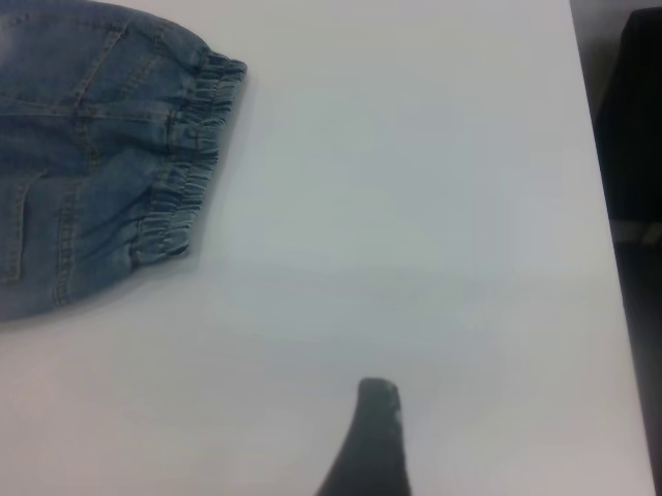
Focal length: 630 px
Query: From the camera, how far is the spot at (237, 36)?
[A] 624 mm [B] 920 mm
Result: A
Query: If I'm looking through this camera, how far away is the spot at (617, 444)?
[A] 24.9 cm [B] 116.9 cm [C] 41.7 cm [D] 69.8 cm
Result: C
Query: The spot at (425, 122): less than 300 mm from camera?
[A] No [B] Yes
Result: A
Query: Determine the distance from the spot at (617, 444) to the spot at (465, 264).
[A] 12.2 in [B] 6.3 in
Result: B
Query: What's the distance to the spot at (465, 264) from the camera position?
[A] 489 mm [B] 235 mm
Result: A
